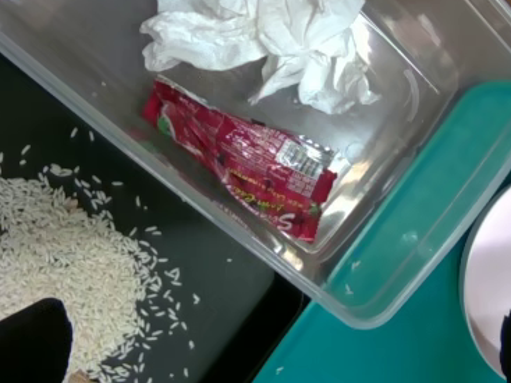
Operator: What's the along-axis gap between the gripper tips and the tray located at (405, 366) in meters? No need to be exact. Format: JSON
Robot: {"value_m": 0.18}
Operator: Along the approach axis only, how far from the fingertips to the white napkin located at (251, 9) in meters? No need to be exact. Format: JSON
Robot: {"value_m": 0.20}
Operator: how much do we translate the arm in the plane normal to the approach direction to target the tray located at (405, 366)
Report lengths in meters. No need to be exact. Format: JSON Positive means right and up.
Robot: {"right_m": 0.09, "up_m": -0.23}
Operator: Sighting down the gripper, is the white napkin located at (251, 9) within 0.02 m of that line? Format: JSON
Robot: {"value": false}
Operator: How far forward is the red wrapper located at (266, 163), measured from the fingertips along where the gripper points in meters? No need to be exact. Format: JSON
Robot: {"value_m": 0.20}
